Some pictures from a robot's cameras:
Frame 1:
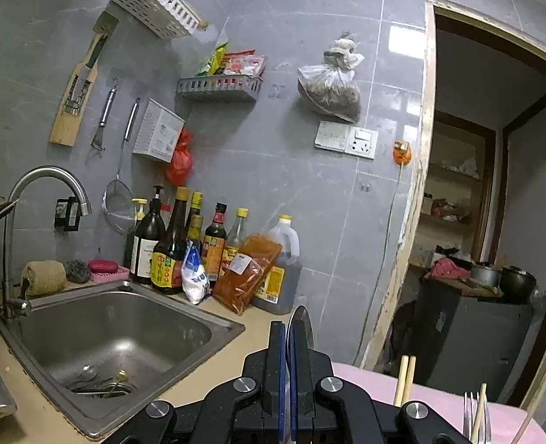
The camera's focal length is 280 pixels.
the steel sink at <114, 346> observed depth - 549 millimetres
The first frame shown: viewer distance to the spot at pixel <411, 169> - 705 millimetres
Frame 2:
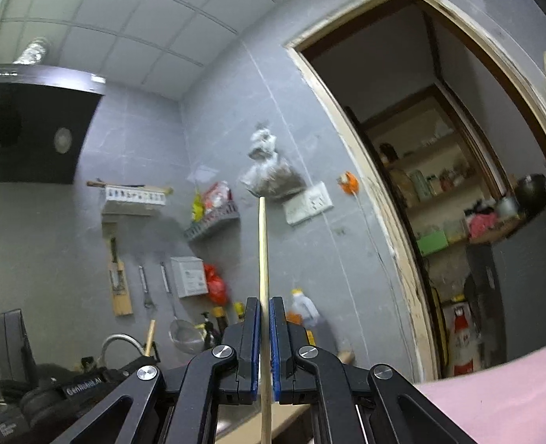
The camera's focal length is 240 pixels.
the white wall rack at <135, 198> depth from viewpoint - 779 millimetres
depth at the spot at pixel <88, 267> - 645 millimetres
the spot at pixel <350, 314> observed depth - 689 millimetres
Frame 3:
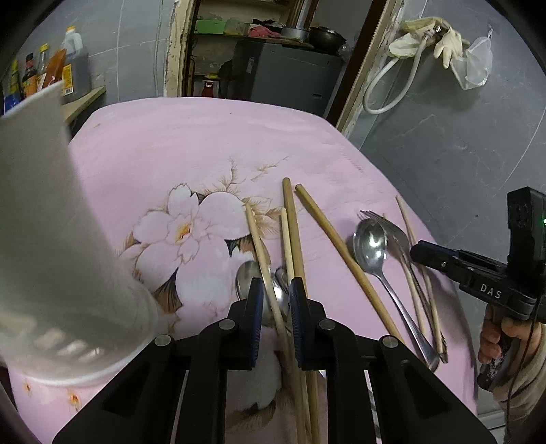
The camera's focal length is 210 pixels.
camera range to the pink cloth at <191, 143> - 216 millimetres
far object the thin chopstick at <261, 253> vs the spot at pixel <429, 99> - The spot at pixel <429, 99>
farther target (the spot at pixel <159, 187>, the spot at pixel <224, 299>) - The spot at pixel <159, 187>
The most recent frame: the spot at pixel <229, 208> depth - 173 millimetres
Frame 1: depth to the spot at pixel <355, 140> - 742 millimetres
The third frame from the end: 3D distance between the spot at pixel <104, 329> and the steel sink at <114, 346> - 50 millimetres
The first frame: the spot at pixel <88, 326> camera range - 492 millimetres
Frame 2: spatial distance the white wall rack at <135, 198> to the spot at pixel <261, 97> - 664 millimetres
